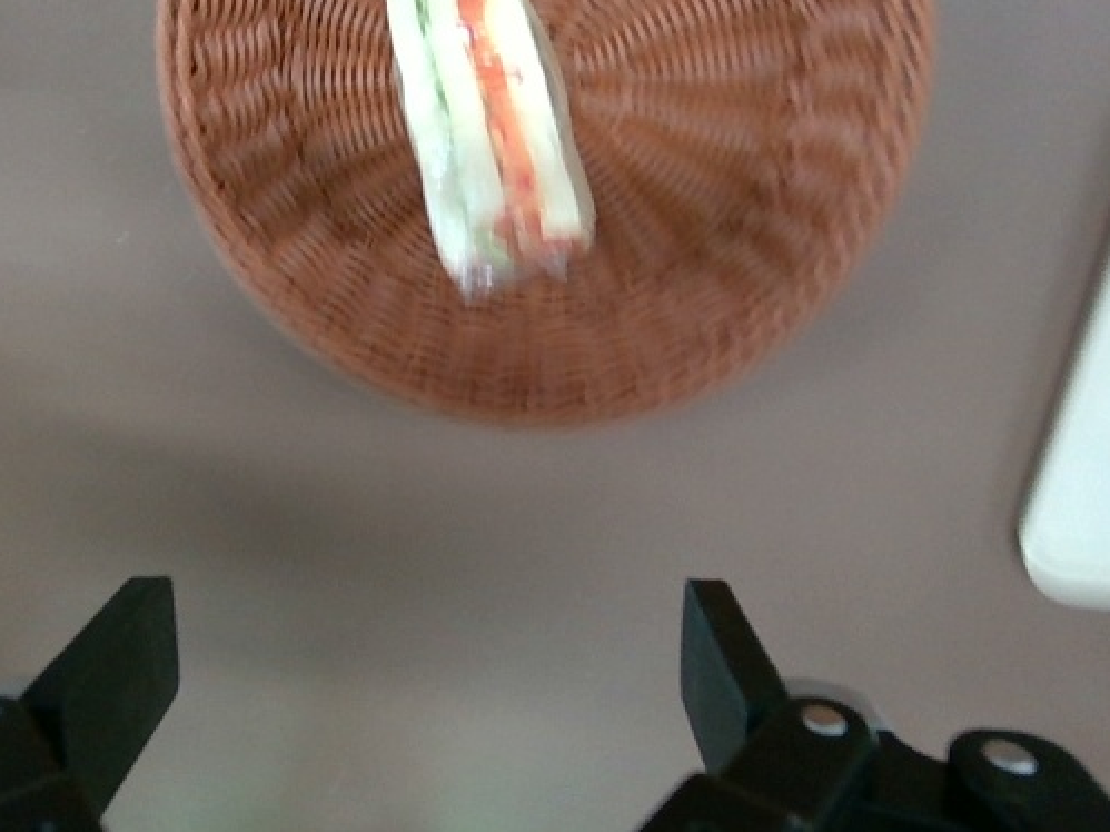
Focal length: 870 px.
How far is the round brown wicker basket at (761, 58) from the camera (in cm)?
33.0
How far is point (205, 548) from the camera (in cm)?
47.8
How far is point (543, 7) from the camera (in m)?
0.36
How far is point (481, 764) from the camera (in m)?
0.52
